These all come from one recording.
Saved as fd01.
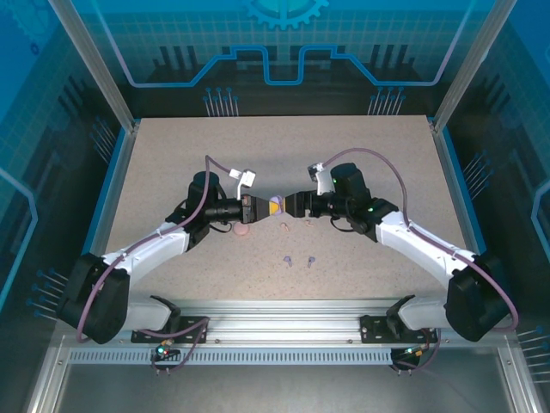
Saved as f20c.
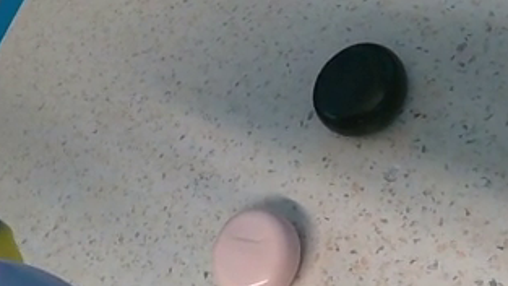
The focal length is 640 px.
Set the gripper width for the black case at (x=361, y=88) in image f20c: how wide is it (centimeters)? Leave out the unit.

4.9

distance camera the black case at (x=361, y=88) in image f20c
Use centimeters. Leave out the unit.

31.2

